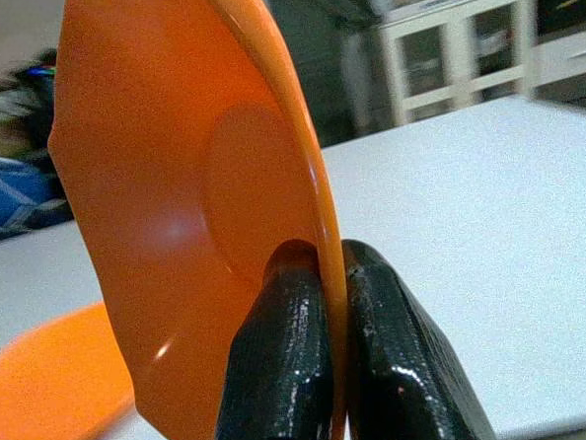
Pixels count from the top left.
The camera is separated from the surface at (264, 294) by 69 millimeters.
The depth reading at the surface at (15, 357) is 387 millimeters.
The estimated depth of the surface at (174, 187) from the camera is 165 millimeters.
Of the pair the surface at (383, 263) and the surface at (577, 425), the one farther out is the surface at (577, 425).
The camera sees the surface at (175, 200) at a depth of 167 millimeters.
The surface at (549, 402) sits 208 millimeters from the camera.
